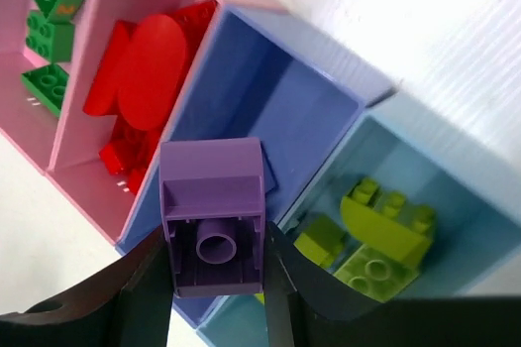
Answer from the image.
Left/right direction to push the yellow-green lego seen at (380, 218) to the purple brick seen at (210, 178): left.
toward the purple brick seen at (210, 178), the camera-relative depth direction for the yellow-green lego seen at (380, 218): closer
